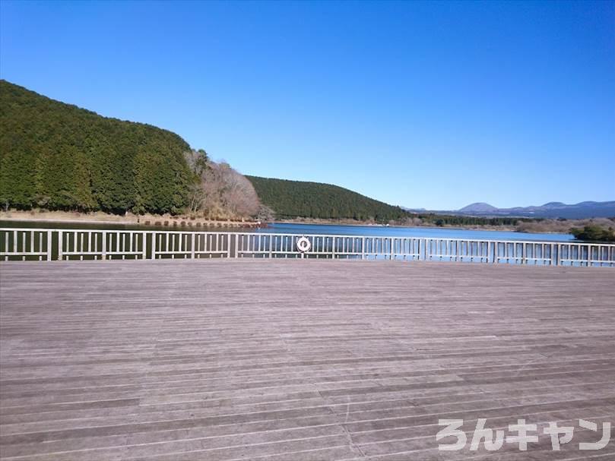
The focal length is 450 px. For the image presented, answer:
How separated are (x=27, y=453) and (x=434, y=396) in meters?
2.15

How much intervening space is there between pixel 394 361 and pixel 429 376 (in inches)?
14.4

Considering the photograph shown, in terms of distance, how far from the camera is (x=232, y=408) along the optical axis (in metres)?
2.47

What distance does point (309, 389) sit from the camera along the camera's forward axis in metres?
2.81

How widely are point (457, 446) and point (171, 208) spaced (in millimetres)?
48776

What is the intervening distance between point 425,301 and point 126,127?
6466cm

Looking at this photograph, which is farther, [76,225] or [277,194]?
[277,194]

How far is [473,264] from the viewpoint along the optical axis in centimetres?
1114

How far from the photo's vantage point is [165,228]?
3995 cm

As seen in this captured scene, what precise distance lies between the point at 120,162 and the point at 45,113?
10617 millimetres

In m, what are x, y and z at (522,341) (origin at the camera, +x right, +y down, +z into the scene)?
(2.01, 1.04, 4.22)

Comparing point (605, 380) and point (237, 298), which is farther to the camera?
point (237, 298)

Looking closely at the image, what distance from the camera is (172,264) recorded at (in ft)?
28.7

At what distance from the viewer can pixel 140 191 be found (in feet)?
158

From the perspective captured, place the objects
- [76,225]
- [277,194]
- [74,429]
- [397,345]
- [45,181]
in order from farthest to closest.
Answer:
1. [277,194]
2. [45,181]
3. [76,225]
4. [397,345]
5. [74,429]

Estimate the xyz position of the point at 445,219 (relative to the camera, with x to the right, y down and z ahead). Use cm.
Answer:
(1777, -147, 5842)

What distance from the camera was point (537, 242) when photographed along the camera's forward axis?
1365 centimetres

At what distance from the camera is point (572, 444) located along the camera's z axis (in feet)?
7.31

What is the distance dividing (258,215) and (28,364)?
53.6 m

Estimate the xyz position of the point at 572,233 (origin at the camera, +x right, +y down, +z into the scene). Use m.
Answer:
(14.92, 0.17, 25.43)

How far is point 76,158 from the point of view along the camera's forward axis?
4696cm

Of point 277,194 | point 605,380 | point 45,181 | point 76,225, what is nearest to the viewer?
point 605,380

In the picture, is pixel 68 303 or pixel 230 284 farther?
pixel 230 284
